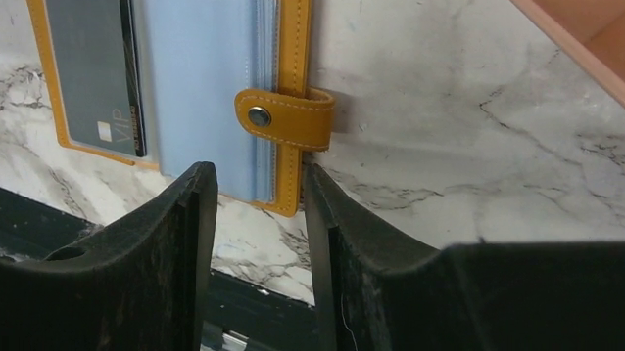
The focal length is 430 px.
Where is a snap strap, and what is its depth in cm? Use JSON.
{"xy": [283, 117], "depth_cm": 16.3}
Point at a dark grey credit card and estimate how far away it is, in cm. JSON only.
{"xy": [96, 72], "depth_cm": 21.7}
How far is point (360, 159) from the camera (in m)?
0.18
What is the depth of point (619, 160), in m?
0.14
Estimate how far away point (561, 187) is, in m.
0.15
